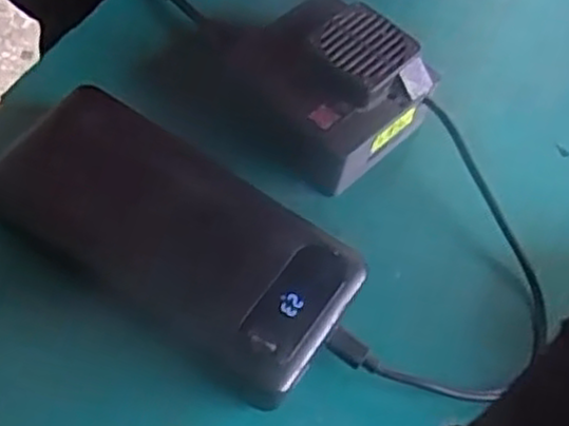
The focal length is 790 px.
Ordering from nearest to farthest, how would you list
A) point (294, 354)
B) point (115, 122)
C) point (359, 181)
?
1. point (294, 354)
2. point (115, 122)
3. point (359, 181)

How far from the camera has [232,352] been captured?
0.30 metres

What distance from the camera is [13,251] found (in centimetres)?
31.4

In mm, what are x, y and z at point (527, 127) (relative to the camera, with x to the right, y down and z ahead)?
(122, -43, 401)

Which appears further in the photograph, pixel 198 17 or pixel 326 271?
pixel 198 17

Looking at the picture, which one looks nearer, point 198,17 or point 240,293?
point 240,293

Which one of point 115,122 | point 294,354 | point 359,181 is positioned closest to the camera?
point 294,354

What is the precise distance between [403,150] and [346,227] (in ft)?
0.17

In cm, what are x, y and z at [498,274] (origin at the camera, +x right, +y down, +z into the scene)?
(9.5, 2.7, 35.6)

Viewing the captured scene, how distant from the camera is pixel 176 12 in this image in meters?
0.40

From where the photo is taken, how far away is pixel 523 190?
1.258 feet

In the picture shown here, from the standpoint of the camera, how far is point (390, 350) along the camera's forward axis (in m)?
0.33

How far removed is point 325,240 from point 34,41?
1.12 metres

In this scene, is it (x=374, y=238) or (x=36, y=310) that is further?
(x=374, y=238)

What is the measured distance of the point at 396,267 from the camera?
0.35 meters

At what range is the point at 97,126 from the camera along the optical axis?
1.113 ft

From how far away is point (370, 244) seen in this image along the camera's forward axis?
35.8cm

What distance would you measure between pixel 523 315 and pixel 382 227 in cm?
7.1

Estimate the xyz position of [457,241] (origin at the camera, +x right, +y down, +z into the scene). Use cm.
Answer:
(7.9, 1.3, 36.5)

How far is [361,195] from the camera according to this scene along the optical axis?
37.0 cm

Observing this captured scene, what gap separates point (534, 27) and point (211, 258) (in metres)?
0.24

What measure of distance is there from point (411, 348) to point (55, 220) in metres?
0.16

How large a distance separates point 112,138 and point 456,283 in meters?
0.16
